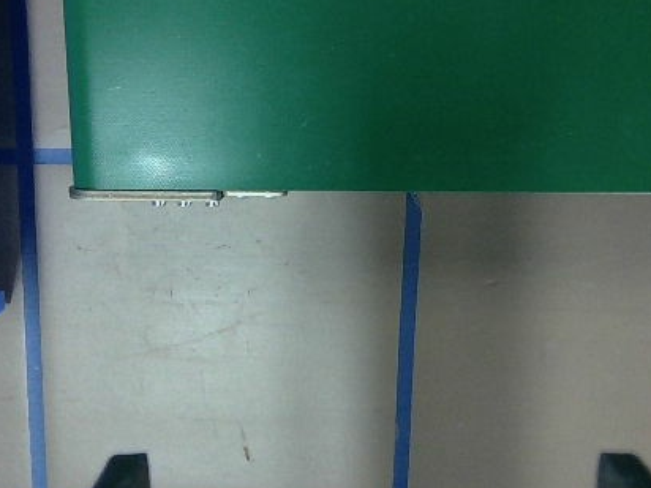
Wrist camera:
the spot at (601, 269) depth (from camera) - 46.0 centimeters
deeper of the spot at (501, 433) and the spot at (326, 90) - The spot at (501, 433)
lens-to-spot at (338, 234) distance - 45.6 centimeters
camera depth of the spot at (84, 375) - 47.8 centimeters
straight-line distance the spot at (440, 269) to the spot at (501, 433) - 11.8 centimeters
